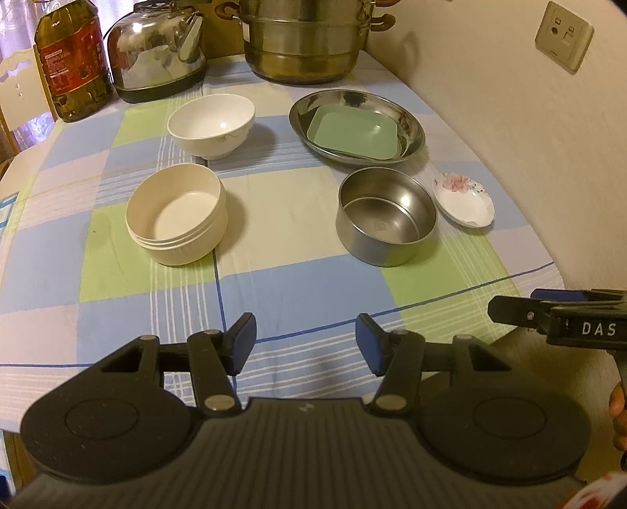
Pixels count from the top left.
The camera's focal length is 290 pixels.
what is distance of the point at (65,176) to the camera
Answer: Roughly 37 centimetres from the viewpoint.
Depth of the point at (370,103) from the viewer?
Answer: The point at (370,103) sits about 47 centimetres away.
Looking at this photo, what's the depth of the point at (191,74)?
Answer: Estimated at 51 centimetres.
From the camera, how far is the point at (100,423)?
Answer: Roughly 4 centimetres.
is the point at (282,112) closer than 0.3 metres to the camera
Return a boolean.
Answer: false
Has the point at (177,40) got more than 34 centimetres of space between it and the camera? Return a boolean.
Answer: true
